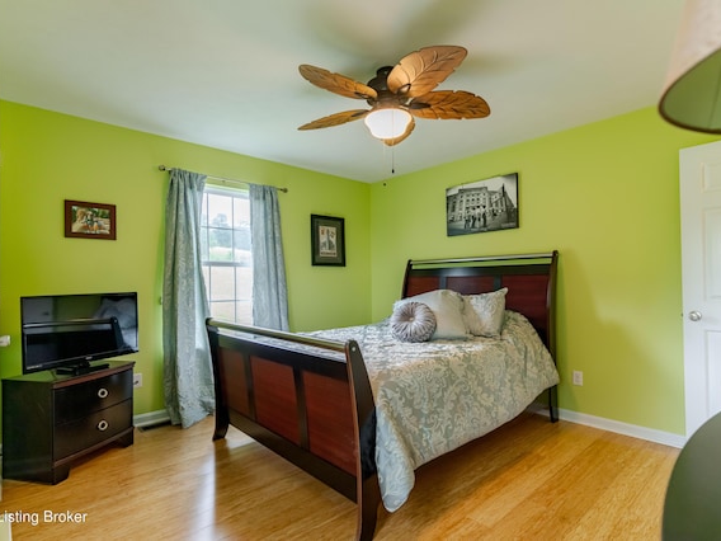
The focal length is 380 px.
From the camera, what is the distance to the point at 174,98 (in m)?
2.56

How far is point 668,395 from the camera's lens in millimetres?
2735

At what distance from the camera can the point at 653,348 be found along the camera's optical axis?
9.21ft

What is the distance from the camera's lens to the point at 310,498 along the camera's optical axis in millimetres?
2066

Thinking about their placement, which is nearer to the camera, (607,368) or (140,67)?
(140,67)

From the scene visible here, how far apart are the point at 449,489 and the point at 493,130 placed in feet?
8.77

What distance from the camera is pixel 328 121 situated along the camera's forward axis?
7.52ft

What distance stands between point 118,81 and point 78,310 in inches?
59.2

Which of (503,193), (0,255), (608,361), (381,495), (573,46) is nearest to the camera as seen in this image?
(381,495)

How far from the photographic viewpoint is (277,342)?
2.33 metres

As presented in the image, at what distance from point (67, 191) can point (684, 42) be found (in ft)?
11.4

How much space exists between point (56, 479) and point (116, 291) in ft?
4.34

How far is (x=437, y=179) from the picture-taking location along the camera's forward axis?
4127mm

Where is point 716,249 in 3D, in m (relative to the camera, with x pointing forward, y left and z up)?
(2.41, -2.20, 0.13)

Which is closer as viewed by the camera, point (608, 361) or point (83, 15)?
point (83, 15)

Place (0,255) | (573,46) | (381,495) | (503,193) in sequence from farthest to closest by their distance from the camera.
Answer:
1. (503,193)
2. (0,255)
3. (573,46)
4. (381,495)

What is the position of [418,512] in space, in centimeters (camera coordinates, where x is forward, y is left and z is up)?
(195, -29, -123)

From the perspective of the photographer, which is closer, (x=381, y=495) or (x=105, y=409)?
(x=381, y=495)

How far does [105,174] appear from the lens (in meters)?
2.93

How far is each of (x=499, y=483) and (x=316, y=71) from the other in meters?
2.42

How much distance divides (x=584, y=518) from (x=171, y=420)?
113 inches

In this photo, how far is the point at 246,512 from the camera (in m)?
1.94

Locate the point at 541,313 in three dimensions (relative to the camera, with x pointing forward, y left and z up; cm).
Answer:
(319, -150, -35)
